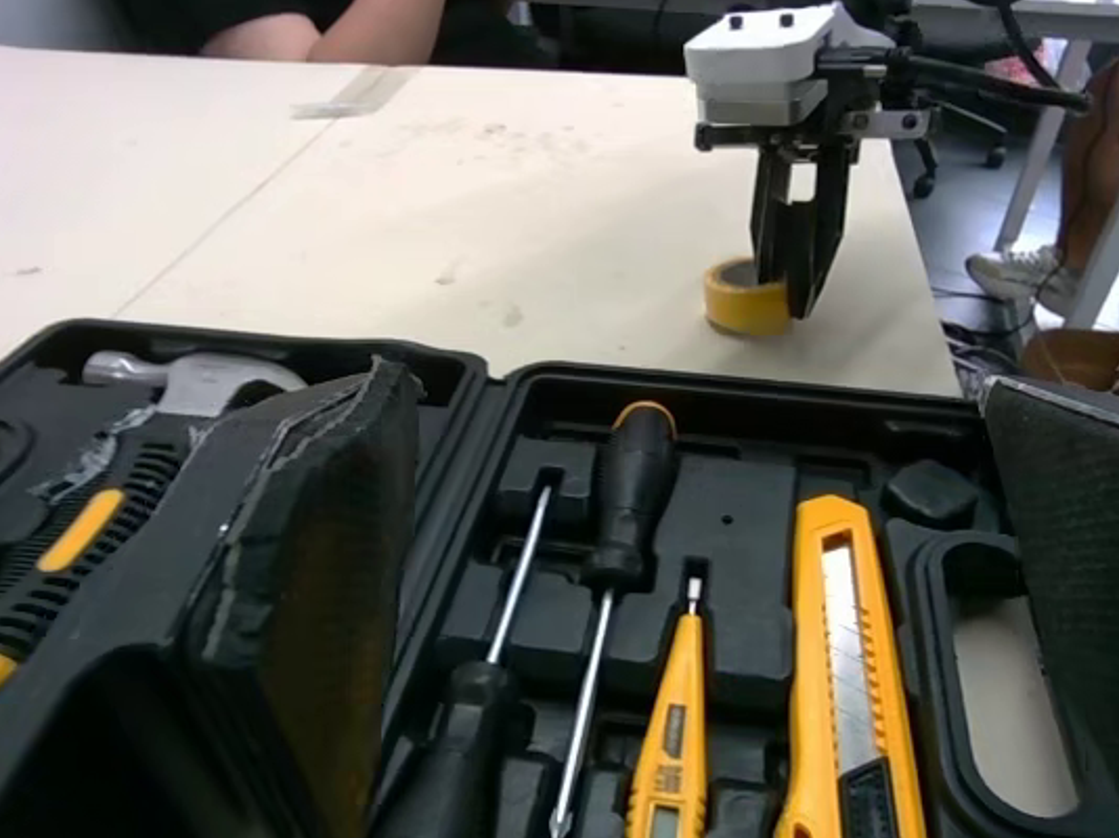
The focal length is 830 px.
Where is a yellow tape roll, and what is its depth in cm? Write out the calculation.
Location: (744, 306)
Opposite edges: (705, 296), (784, 296)
Span in the image = 784 - 705 = 79 px
True span ≈ 3.8 cm
Distance from the camera = focal length × true span / span in the image = 830 × 3.8 / 79 = 39.9 cm
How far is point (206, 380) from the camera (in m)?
0.325
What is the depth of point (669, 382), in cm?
30.8
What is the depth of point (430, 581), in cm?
24.0
